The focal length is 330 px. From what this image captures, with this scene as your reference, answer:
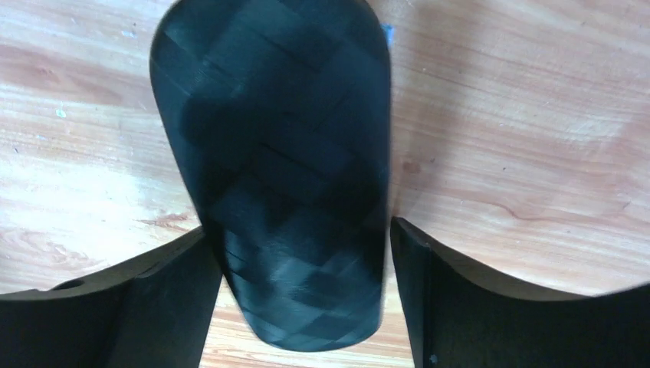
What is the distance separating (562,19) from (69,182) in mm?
191

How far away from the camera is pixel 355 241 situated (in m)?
0.13

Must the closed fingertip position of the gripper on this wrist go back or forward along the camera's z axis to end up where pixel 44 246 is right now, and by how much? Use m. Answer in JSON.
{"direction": "forward", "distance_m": 0.018}

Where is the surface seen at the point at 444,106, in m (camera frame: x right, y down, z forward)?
(0.043, -0.026, 0.115)

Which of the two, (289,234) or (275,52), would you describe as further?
(289,234)

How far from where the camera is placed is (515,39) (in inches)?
3.95

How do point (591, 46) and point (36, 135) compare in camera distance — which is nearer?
point (591, 46)

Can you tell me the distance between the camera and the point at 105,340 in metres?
0.07

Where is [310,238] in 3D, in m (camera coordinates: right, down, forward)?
(-0.004, 0.021, 0.122)

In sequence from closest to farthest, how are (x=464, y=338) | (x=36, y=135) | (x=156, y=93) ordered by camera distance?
(x=464, y=338) < (x=156, y=93) < (x=36, y=135)

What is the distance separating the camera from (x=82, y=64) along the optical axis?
0.354 ft

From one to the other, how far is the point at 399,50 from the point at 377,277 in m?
0.10

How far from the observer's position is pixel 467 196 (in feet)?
0.46

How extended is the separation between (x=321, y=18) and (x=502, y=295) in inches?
3.06

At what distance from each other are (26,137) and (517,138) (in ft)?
0.61

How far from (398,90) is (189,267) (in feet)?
0.30

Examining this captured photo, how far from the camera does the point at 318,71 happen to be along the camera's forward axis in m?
0.09

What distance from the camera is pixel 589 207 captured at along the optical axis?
0.14m

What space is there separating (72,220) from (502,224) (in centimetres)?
20.1

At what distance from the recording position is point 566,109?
0.374 ft

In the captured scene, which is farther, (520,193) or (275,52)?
(520,193)

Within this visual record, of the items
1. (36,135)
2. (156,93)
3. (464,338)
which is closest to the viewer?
(464,338)

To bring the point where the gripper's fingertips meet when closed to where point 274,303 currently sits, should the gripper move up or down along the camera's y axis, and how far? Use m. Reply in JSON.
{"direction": "down", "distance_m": 0.033}

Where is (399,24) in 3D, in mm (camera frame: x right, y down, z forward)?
(23, -47, 99)

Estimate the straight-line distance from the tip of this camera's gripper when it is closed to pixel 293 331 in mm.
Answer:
52

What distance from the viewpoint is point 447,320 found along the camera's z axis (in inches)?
3.29

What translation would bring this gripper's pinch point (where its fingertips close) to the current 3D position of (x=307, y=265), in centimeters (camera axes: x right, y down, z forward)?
(0.0, 1.3, -2.1)
